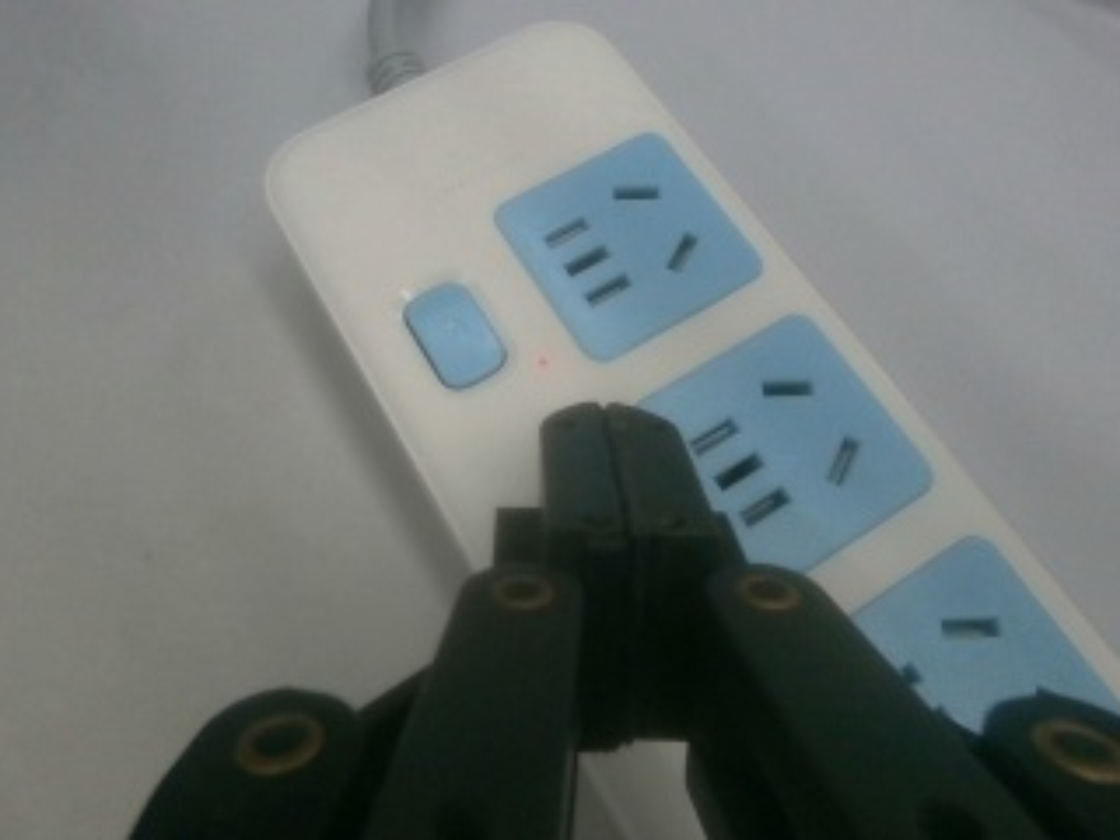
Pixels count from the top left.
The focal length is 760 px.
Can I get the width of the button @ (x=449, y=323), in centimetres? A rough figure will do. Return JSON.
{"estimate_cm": 1}

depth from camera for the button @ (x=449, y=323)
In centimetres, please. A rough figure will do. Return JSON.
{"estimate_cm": 12}

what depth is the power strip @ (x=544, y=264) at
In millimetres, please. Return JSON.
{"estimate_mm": 125}

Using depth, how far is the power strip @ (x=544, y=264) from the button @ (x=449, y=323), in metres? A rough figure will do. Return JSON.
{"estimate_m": 0.02}

